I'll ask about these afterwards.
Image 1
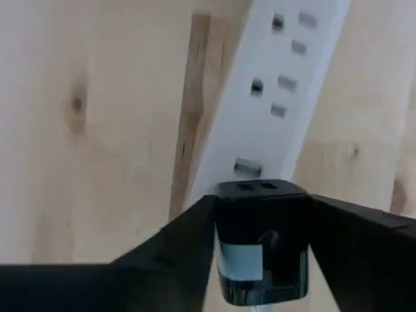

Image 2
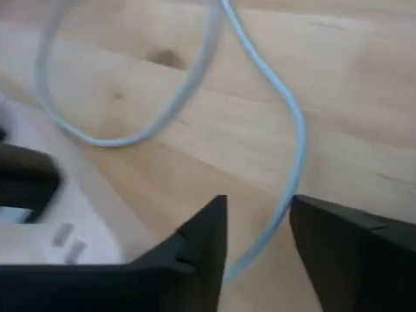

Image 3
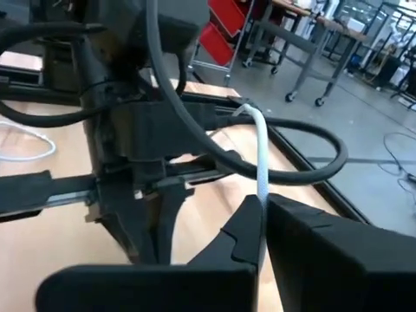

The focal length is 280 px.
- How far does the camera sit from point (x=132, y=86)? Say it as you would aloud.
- twenty-one centimetres
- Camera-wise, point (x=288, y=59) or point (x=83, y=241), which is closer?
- point (x=83, y=241)
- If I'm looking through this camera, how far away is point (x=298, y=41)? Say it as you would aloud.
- three hundred eleven centimetres
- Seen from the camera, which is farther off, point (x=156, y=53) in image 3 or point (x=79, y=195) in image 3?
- point (x=79, y=195) in image 3
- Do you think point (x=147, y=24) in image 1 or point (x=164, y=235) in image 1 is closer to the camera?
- point (x=164, y=235) in image 1
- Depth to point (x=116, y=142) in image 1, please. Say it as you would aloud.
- fifteen centimetres
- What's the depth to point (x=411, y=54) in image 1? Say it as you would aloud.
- sixteen centimetres
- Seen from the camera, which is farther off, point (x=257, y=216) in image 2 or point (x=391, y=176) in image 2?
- point (x=257, y=216) in image 2
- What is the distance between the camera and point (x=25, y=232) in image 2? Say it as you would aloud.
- twenty centimetres
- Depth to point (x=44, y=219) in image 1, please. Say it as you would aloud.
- fourteen centimetres
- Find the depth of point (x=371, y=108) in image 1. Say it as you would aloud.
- sixteen centimetres
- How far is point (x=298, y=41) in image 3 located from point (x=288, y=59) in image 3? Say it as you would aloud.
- seventy-one centimetres
